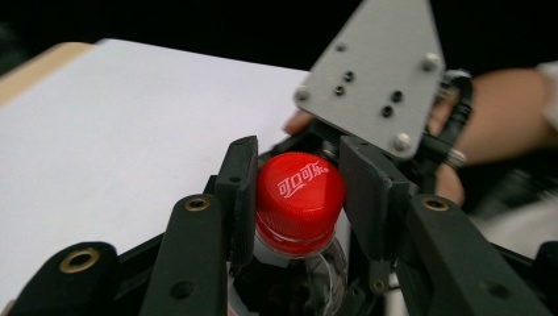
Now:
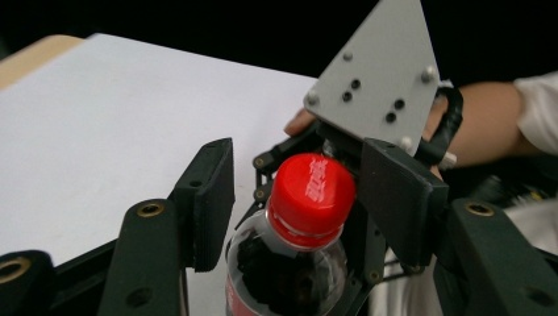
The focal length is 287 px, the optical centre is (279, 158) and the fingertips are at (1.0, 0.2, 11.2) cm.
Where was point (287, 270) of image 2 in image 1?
[282, 279]
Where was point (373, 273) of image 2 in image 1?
[377, 281]
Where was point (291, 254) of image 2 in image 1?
[282, 264]
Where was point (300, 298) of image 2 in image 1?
[292, 309]
